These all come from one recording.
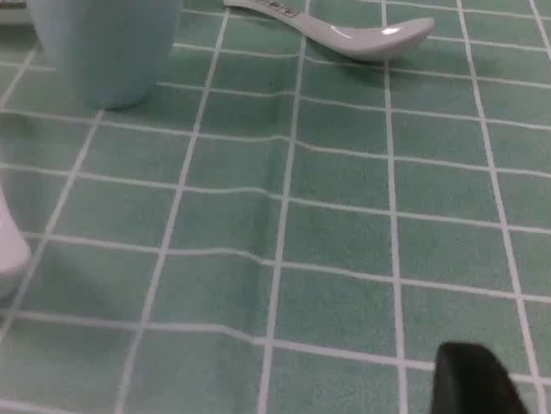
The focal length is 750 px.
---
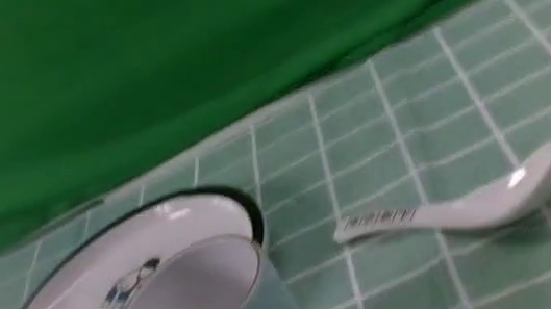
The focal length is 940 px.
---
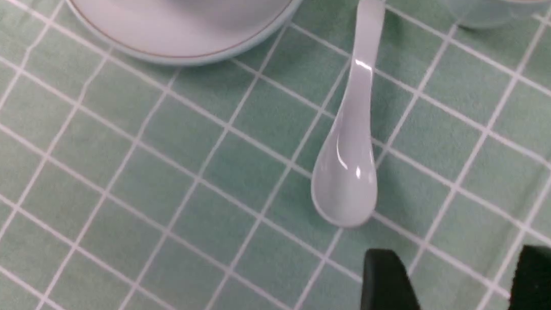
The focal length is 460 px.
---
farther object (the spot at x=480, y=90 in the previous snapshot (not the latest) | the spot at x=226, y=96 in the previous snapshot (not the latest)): the spot at x=226, y=96 in the previous snapshot (not the latest)
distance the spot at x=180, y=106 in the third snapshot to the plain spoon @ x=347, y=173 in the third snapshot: 4.7 in
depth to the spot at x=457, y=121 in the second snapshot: 21.7 in
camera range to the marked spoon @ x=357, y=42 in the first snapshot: 16.5 in
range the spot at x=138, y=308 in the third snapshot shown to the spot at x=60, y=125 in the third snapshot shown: 5.2 in
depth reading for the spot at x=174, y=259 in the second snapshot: 16.9 in
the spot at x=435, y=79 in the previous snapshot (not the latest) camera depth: 23.7 in
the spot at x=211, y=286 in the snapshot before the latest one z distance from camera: 16.7 in
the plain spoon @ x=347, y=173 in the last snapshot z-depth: 11.2 in
